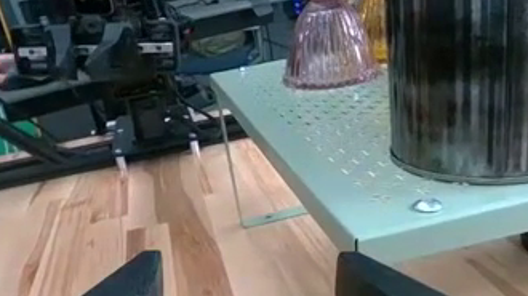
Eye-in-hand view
How far to go forward till I'm level with the pink holder near column 330, row 63?
Options: 49 centimeters | 27 centimeters
27 centimeters
Tell me the sideways distance I'd have to cover to line up with the pink holder near column 330, row 63.
Options: left by 7 centimeters | right by 7 centimeters
right by 7 centimeters
In the end effector frame, what up/down move lines me up with the pink holder near column 330, row 63 (centimeters)?
up by 1 centimeter
